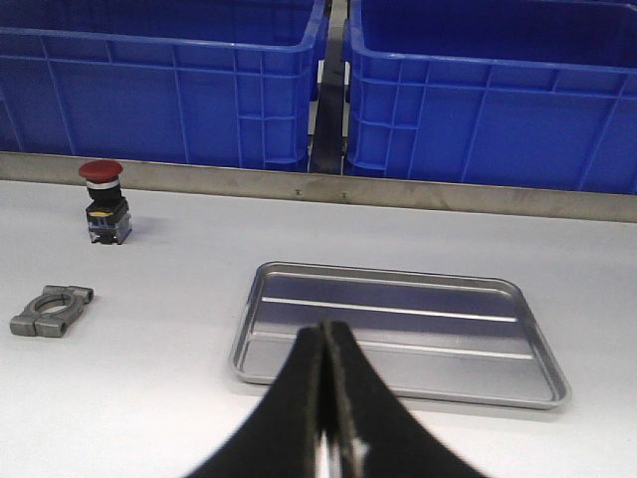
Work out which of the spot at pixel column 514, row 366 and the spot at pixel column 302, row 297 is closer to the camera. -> the spot at pixel column 514, row 366
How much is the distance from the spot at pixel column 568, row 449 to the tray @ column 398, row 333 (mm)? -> 133 mm
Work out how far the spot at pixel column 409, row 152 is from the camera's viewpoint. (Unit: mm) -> 541 mm
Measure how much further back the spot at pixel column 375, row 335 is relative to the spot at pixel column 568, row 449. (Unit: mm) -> 80 mm
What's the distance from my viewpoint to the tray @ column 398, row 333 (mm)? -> 381 mm
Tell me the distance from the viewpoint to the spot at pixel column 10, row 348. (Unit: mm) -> 348 mm
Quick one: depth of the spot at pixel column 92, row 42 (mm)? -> 490 mm
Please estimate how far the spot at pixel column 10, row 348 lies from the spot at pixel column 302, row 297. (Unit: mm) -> 215 mm
